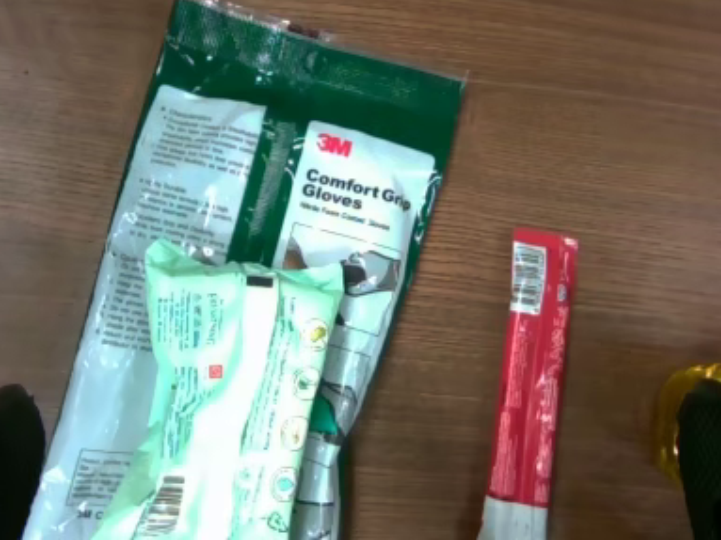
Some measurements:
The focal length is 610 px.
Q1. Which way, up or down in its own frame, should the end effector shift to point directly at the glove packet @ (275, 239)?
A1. Down

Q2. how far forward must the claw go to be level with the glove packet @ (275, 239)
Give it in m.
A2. 0.163 meters

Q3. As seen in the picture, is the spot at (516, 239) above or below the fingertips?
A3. Above

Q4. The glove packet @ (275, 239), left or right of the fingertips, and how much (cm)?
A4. Left: 3.7 centimeters

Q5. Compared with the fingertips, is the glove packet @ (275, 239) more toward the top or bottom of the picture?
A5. Top

